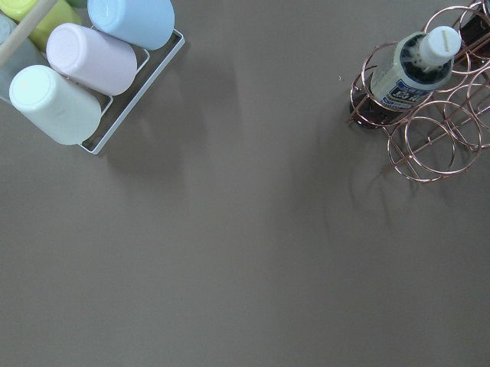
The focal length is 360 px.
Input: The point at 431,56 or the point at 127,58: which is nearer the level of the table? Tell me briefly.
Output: Of the point at 431,56 and the point at 127,58, the point at 127,58 is lower.
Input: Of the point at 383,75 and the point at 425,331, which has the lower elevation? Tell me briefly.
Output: Of the point at 383,75 and the point at 425,331, the point at 425,331 is lower.
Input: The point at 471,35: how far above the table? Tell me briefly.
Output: The point at 471,35 is 30mm above the table.
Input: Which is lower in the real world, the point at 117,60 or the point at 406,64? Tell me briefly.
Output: The one that's lower is the point at 117,60.
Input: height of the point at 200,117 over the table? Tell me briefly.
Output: Relative to the table, the height of the point at 200,117 is 0mm.
